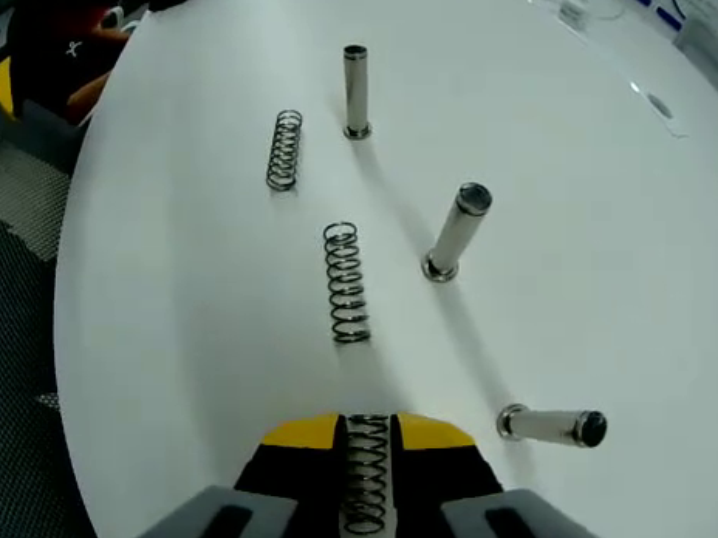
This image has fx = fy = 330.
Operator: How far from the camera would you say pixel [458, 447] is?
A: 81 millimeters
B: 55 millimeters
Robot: A
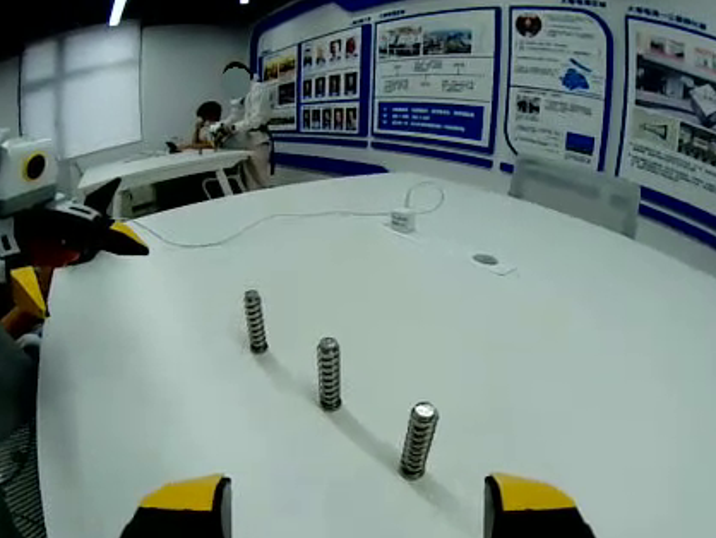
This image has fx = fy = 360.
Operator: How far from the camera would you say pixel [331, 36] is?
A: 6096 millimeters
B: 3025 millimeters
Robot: B
